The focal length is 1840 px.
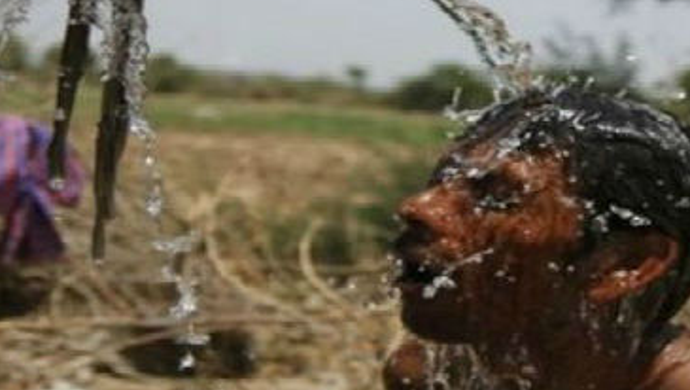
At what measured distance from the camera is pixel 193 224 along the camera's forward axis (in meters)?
7.21

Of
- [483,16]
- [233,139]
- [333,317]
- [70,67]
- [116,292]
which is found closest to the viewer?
[70,67]

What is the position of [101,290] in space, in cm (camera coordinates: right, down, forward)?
(-93, 36, 707)

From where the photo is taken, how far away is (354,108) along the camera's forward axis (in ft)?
92.7

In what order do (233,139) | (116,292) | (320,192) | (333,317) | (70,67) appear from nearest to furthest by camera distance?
1. (70,67)
2. (333,317)
3. (116,292)
4. (320,192)
5. (233,139)

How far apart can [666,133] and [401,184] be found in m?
6.08

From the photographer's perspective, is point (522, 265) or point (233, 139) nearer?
point (522, 265)

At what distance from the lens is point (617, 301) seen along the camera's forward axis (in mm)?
2535

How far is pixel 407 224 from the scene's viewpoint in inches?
98.4

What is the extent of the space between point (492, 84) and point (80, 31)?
0.95m

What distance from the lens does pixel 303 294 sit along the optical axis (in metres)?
7.02

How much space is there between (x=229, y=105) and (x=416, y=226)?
24.1 metres

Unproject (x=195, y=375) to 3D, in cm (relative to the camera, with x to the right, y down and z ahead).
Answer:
(-53, 64, 660)

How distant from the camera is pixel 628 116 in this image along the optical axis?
2550mm

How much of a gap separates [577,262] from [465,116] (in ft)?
1.12

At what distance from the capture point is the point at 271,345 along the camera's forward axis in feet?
22.9

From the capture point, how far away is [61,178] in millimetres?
2285

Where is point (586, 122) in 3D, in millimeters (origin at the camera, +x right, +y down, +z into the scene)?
(334, -100, 2527)

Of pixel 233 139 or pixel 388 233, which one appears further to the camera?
pixel 233 139

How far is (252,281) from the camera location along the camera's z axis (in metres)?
7.22

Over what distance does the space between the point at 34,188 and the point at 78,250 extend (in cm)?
76

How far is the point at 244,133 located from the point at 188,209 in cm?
1118

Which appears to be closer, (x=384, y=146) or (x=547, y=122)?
(x=547, y=122)
